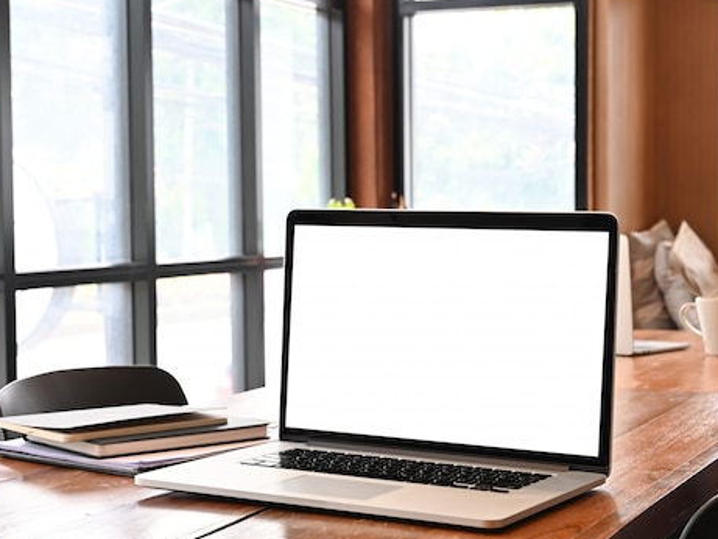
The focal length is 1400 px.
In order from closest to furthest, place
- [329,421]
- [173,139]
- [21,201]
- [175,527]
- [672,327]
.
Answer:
[175,527] → [329,421] → [21,201] → [173,139] → [672,327]

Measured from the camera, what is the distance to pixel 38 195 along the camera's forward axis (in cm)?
449

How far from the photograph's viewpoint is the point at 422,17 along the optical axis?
6.67m

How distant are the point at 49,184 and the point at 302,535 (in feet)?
10.8

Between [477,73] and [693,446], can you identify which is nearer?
[693,446]

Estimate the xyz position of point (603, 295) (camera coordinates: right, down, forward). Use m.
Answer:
(0.29, 0.03, 1.68)

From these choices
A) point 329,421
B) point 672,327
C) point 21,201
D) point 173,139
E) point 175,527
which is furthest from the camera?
point 672,327

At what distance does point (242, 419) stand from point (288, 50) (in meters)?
4.20

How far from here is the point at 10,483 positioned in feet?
5.78

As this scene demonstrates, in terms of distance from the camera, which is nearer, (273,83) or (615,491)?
(615,491)

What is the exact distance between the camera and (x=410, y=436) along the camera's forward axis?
1.77 metres

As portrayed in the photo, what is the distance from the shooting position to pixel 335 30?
643 centimetres

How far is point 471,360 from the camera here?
1.75m

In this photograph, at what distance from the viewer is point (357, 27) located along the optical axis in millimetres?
6473

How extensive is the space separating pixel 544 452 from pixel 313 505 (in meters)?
0.31

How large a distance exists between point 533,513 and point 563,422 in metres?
0.20

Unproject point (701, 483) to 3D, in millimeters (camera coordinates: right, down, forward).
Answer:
(431, 269, 1778)

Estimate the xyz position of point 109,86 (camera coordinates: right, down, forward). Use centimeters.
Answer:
(-88, -64, 492)

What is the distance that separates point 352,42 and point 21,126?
2400mm

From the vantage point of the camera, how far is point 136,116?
16.3 feet

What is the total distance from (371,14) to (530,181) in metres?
1.07

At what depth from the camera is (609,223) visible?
1675mm

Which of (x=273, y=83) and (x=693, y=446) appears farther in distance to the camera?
(x=273, y=83)
